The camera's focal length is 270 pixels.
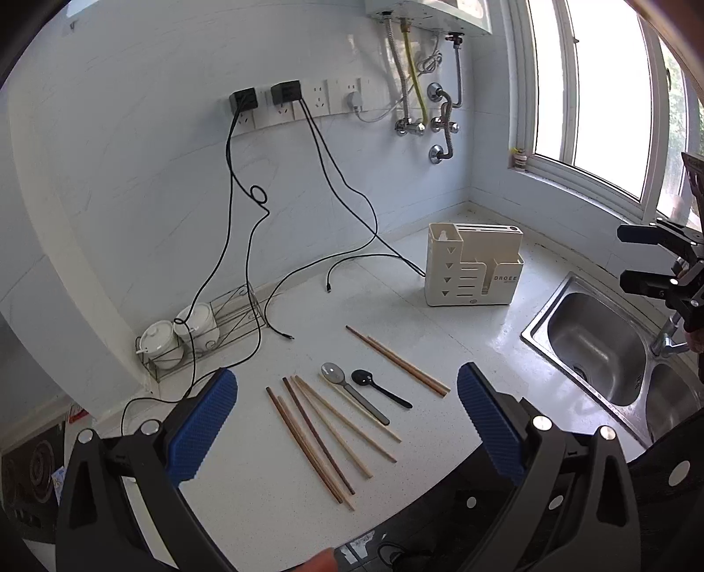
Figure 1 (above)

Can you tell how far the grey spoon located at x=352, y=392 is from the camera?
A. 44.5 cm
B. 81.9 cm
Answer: A
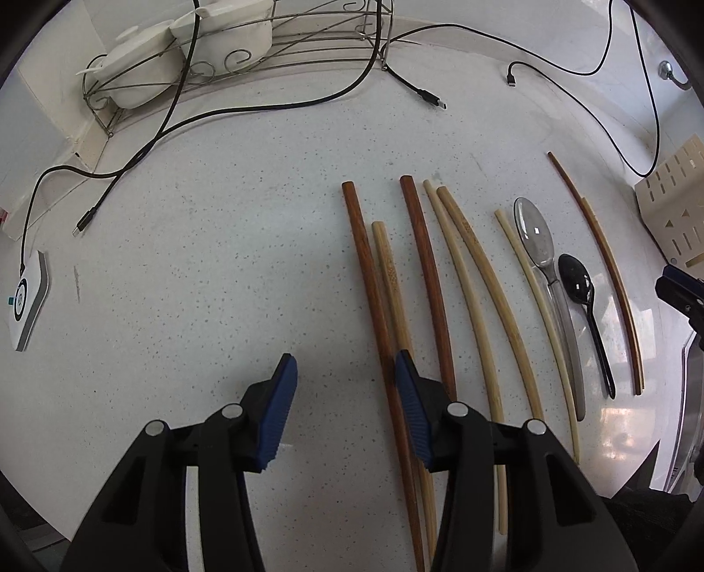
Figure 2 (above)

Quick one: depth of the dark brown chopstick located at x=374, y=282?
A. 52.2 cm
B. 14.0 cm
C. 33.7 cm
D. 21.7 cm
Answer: B
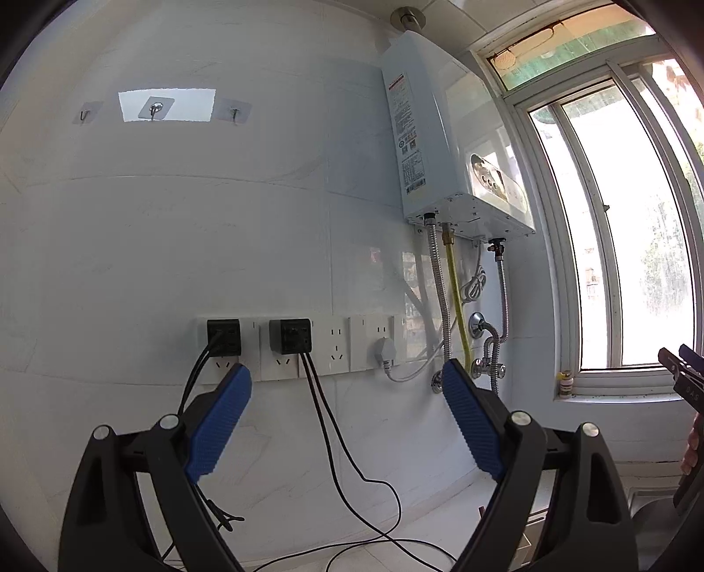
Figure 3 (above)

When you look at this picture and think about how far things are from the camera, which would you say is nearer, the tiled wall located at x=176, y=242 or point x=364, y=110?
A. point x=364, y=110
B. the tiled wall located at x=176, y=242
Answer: B
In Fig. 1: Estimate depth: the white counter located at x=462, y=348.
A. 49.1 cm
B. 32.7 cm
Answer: A
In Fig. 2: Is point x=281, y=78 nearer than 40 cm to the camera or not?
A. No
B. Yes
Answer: B
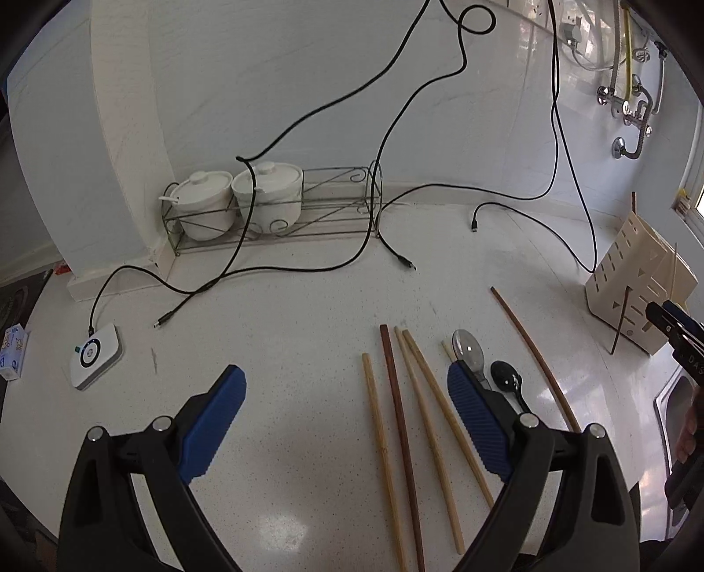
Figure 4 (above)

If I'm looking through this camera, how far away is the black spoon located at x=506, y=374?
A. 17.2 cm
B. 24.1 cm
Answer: B
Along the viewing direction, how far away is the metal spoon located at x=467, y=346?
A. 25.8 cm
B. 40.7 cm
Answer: A
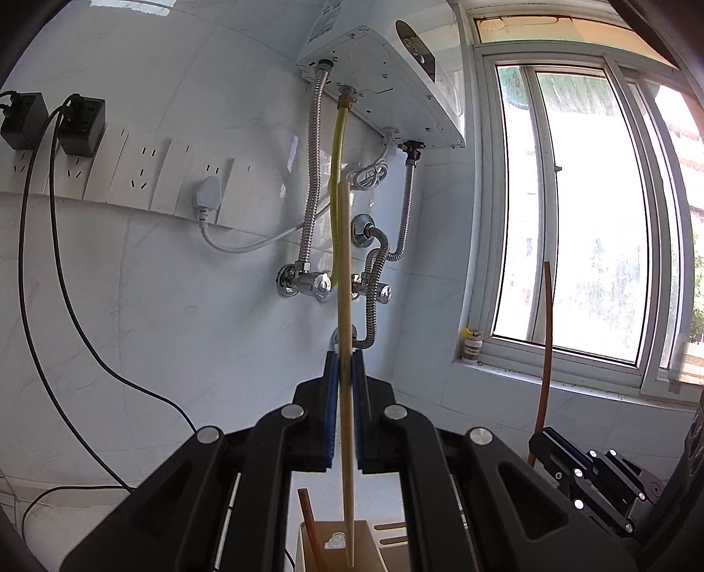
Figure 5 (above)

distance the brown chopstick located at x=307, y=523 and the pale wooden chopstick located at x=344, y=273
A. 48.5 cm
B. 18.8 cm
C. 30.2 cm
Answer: B
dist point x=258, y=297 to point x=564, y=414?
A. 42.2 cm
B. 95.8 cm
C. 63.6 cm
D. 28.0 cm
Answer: C
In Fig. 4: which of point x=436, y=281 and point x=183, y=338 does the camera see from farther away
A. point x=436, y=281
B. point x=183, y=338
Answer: A
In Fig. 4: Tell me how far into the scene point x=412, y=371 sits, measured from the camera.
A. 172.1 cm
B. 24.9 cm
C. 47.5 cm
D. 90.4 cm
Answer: B
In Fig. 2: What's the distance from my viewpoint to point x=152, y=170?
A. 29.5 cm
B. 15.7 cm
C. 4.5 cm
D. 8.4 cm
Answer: B
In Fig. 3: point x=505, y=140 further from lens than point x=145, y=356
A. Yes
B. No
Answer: A
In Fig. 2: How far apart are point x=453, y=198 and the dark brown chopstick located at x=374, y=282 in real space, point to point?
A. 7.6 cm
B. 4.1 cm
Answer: A
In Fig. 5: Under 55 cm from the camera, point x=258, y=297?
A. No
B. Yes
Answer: B
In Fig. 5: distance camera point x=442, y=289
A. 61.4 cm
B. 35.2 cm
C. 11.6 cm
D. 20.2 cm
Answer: A
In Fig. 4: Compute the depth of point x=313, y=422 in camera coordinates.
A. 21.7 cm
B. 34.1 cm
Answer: A
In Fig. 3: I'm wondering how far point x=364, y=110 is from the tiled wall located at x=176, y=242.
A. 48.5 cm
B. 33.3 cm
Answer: A
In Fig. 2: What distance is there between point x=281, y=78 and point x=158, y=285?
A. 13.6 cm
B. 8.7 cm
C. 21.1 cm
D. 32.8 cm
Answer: C
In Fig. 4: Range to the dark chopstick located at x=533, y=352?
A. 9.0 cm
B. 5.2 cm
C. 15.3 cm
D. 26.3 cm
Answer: D
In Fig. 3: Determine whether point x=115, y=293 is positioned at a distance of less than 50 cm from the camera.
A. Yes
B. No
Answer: A
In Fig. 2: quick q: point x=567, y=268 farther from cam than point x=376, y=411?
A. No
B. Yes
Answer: B
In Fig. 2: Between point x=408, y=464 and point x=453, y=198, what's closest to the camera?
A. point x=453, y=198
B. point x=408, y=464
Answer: B
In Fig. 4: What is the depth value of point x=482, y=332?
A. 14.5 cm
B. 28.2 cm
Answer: B
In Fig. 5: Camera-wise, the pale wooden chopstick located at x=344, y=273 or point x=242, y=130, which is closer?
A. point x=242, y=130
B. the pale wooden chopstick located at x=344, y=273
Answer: B
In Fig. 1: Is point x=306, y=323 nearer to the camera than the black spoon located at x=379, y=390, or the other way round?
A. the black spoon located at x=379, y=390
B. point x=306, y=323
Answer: A
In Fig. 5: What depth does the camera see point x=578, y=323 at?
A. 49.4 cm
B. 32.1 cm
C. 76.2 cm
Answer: A
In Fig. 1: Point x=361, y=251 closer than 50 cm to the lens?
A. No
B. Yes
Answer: A
